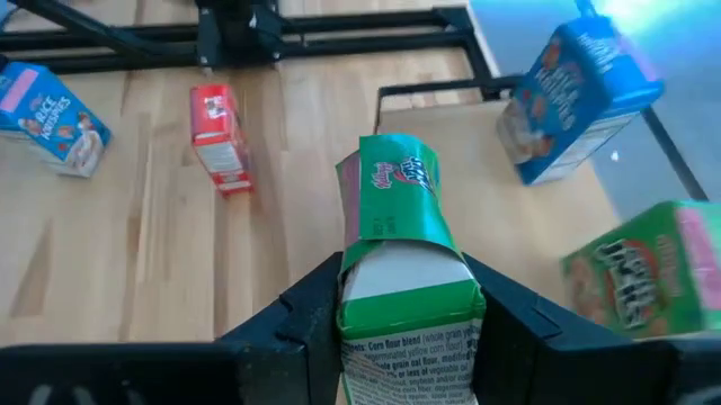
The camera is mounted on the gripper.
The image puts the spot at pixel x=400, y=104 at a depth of 560 mm.
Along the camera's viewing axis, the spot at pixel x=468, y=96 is 576 mm out.
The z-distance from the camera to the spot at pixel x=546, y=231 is 322 mm.
